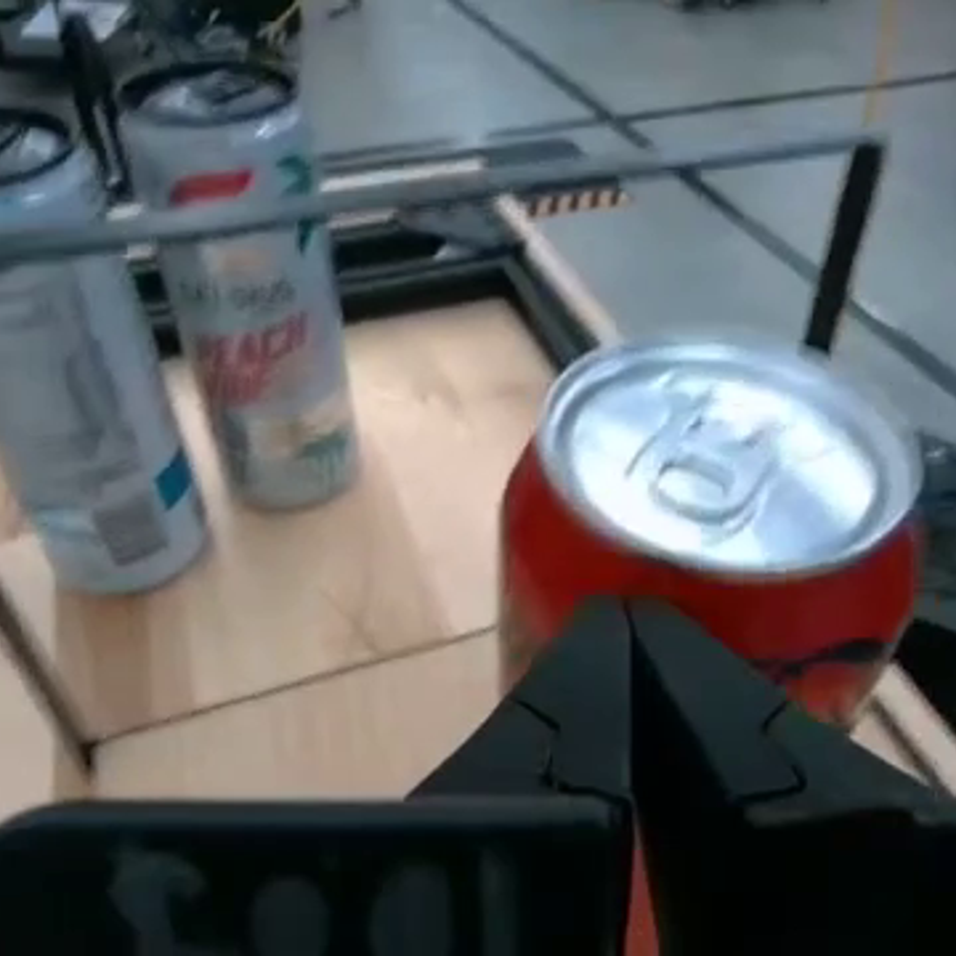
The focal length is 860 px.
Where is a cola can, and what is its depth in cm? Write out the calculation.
Pixel: (718, 474)
Opposite edges: (506, 498), (917, 547)
Size in the image = √((917 - 506)² + (547 - 498)²) = 414 px
Physical size ≈ 6.4 cm
Depth = focal length · physical size / size in the image = 860 · 6.4 / 414 = 13.3 cm
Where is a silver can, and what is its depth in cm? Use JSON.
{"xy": [38, 333], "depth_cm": 23.3}
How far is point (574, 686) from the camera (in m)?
0.077
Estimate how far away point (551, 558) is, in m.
0.131
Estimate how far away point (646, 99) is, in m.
3.069
